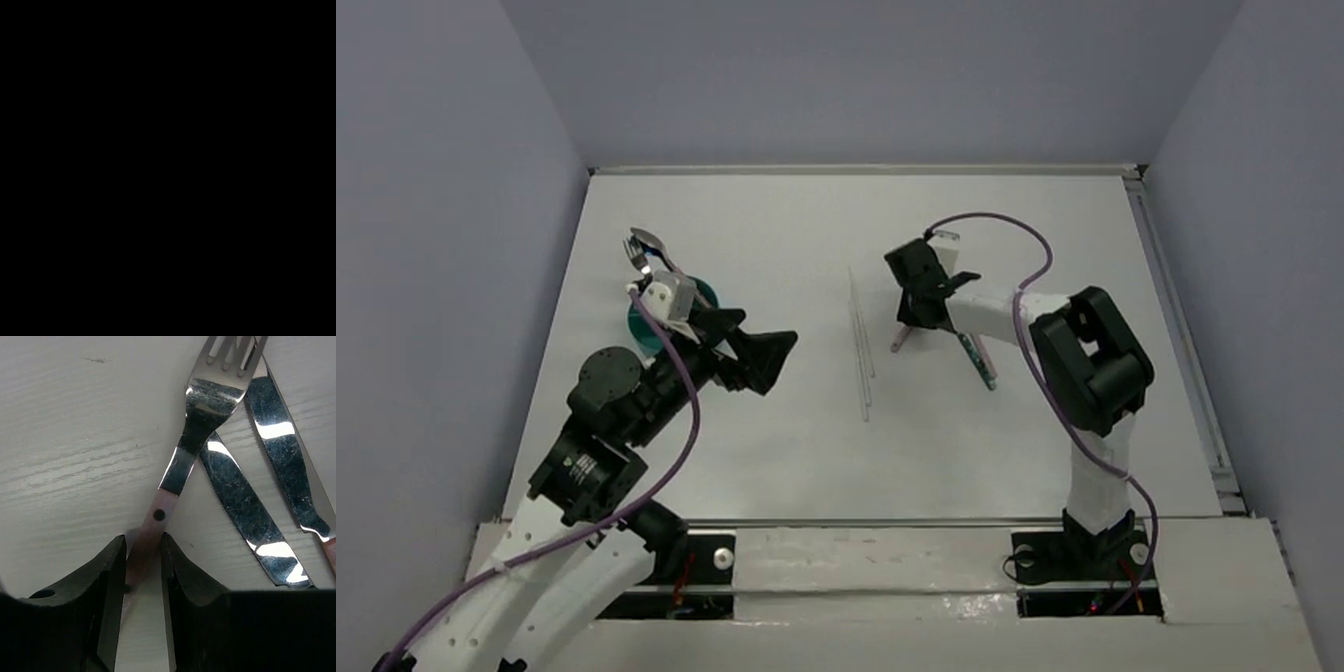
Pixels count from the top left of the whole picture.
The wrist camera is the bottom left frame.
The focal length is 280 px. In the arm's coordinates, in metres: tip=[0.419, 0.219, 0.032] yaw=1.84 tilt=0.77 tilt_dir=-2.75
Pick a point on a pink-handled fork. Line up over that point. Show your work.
Pink-handled fork: at (208, 399)
Where the gripper would land: (143, 541)
Gap right in the image ≈ 0.034 m
Gap up in the image ≈ 0.071 m
Image right, in the arm's axes = (cos(yaw), sin(yaw)) = (cos(1.84), sin(1.84)) = (-0.266, 0.964)
Image up, in the arm's axes = (-sin(yaw), cos(yaw)) = (-0.964, -0.266)
Move = gap right × image right + gap up × image up = 0.034 × (-0.266, 0.964) + 0.071 × (-0.964, -0.266) = (-0.077, 0.014) m
New position = tip + move = (0.419, 0.219) + (-0.077, 0.014) = (0.342, 0.233) m
Distance to move = √((-0.077)² + 0.014²) = 0.078 m
Lined up already (within 0.02 m)? 0.078 ≥ 0.02, so no
